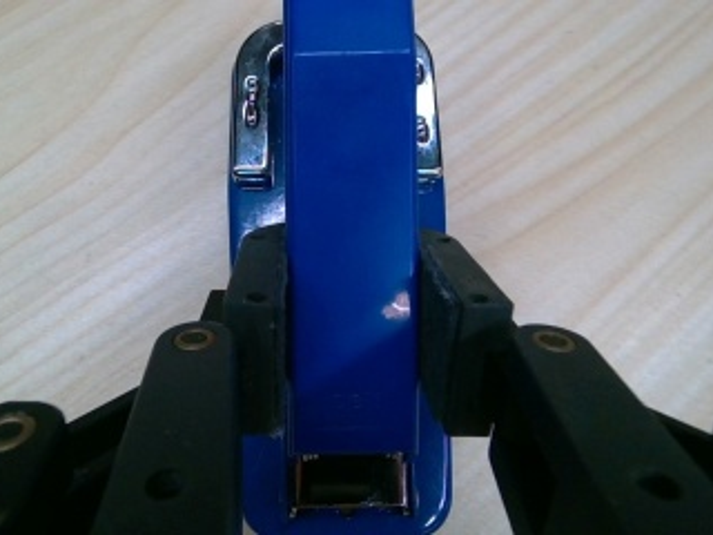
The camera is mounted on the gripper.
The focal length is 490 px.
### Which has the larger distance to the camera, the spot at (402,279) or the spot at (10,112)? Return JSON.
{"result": "spot at (10,112)"}

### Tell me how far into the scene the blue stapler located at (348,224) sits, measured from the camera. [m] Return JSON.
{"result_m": 0.091}

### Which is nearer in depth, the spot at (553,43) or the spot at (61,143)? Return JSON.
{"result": "spot at (61,143)"}

